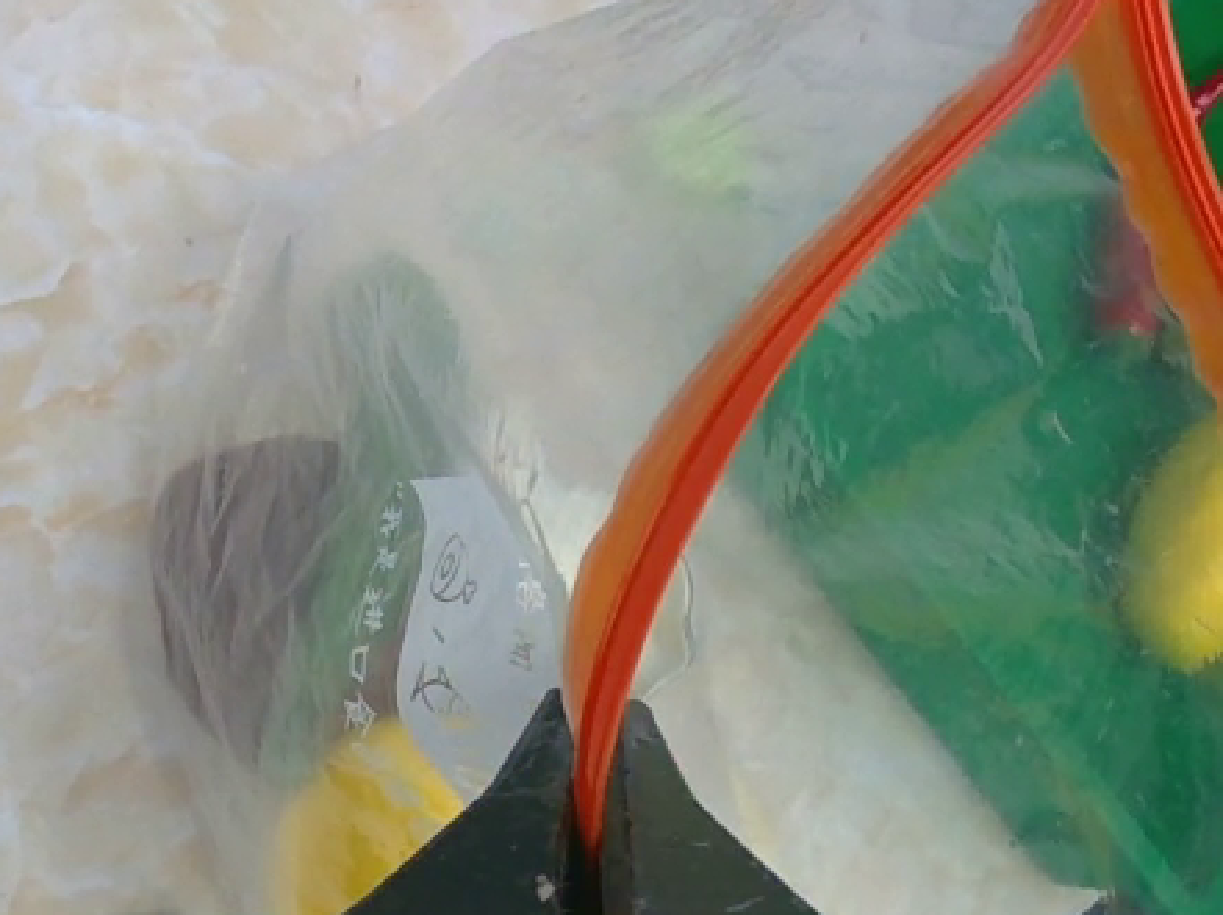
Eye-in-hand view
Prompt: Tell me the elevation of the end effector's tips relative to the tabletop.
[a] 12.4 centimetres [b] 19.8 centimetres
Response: b

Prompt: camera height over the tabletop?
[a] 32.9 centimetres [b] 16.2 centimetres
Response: a

